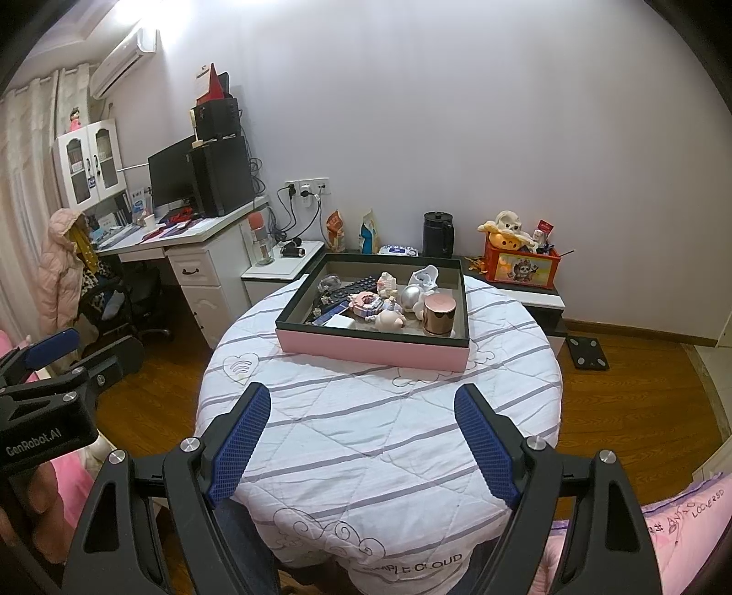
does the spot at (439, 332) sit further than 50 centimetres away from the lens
Nope.
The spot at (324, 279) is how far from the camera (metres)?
Around 0.532 metres.
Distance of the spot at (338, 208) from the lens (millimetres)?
Around 1358 millimetres.
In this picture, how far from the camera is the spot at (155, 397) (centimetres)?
Around 122.4 centimetres.
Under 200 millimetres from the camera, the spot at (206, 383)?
Nope.
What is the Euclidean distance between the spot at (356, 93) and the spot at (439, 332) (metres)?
Around 1.192 metres.
